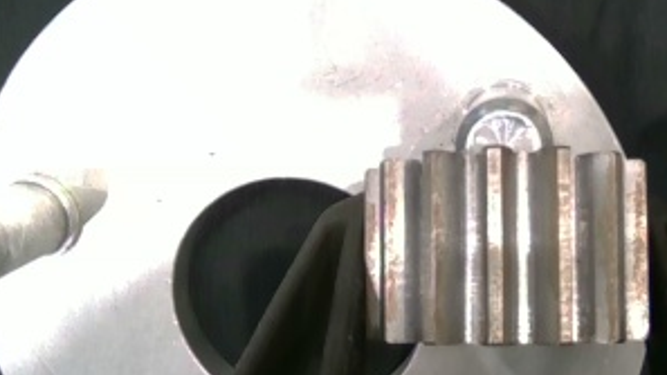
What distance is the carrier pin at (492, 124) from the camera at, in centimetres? Roughly 12 centimetres from the viewpoint.
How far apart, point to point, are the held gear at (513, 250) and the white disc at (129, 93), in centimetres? Close to 8 centimetres.
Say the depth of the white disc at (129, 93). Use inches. 5 inches.
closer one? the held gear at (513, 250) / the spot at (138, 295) Going with the held gear at (513, 250).
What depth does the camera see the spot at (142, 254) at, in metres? 0.15 metres, roughly.
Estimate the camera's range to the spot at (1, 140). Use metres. About 0.15 metres.
